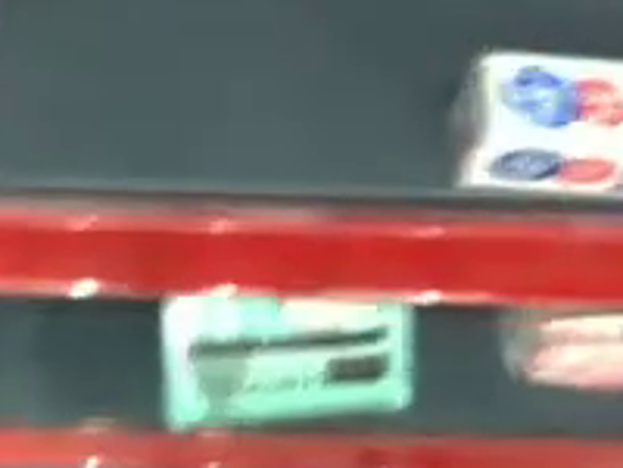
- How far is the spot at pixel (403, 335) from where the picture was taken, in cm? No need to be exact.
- around 74 cm
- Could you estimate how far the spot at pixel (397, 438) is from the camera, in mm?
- around 754 mm
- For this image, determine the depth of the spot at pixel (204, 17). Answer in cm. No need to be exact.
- around 39 cm
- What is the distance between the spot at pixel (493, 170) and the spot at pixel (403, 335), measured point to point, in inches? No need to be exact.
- around 15 in
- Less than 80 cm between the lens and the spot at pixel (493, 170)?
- yes
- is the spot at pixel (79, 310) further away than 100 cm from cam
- no
